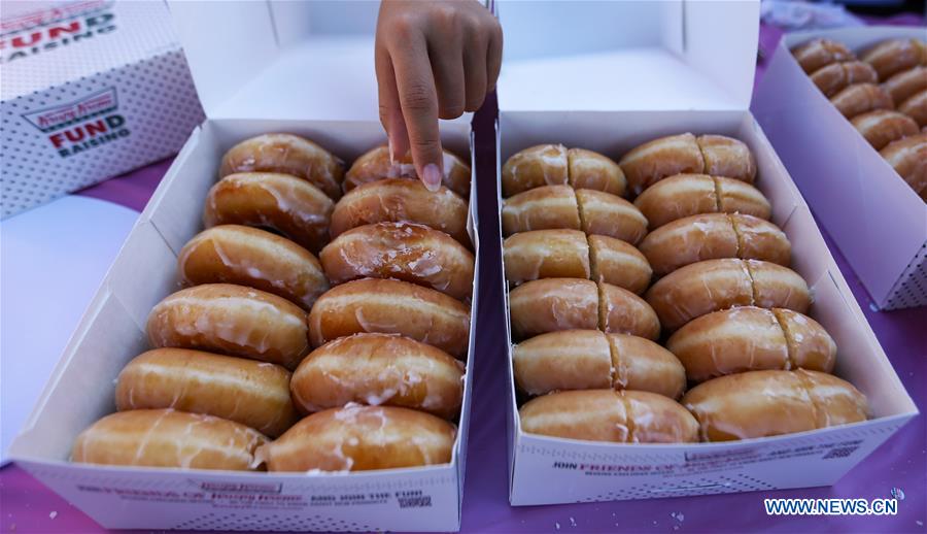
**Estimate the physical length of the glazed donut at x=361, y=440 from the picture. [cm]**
9.3 centimetres

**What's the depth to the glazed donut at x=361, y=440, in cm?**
35.5 centimetres

